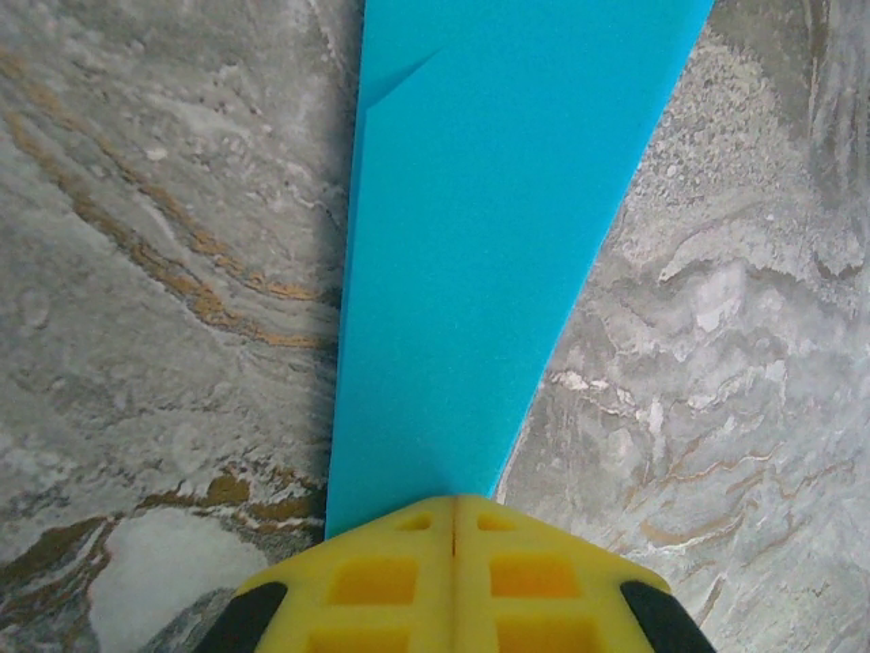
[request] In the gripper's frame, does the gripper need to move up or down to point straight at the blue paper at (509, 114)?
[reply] up
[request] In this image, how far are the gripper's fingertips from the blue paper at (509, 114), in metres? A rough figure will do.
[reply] 0.07 m
